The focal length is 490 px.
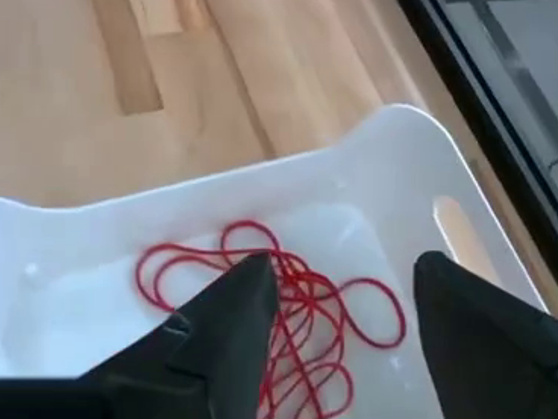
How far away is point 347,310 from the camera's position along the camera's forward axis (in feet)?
0.796

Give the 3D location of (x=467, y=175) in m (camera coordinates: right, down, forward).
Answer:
(0.078, -0.014, 0.199)

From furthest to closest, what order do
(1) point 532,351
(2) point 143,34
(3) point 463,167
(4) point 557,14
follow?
(4) point 557,14, (2) point 143,34, (3) point 463,167, (1) point 532,351

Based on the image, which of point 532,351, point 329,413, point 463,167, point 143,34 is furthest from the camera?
point 143,34

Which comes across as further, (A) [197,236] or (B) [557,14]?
(B) [557,14]

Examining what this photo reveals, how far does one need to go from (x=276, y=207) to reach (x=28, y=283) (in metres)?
0.114

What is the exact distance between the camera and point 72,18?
0.933 ft

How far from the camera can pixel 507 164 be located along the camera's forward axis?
0.297m

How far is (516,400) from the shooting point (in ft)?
0.217

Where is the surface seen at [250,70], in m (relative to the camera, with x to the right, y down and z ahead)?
(-0.017, -0.084, 0.296)

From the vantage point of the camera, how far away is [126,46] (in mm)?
285

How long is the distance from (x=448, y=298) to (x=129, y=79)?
0.238 metres

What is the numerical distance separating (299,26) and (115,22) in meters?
0.113

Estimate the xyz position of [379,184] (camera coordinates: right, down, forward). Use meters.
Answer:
(0.049, -0.012, 0.239)

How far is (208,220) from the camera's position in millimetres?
234

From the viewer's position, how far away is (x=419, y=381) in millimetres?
235

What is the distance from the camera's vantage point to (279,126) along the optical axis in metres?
0.284

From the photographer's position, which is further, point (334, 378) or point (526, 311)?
point (334, 378)

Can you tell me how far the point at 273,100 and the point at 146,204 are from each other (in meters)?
0.123

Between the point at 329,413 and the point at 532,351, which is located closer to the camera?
the point at 532,351

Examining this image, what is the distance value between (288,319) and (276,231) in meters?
0.045

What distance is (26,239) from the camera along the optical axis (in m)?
0.182

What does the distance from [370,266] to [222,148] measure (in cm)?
10.2
